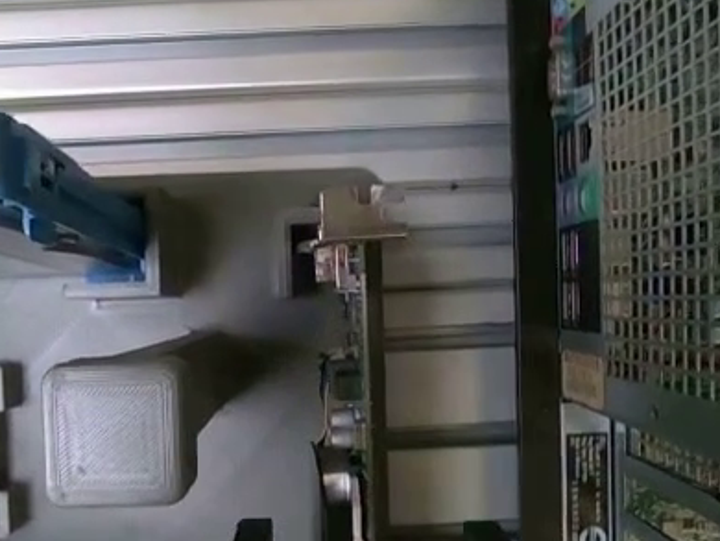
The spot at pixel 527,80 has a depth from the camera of 27.6 cm.
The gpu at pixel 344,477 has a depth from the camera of 20.6 cm.
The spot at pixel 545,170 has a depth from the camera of 27.5 cm.
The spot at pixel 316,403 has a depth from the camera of 28.1 cm.
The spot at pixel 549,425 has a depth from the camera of 27.3 cm.
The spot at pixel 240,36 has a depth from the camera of 29.0 cm.
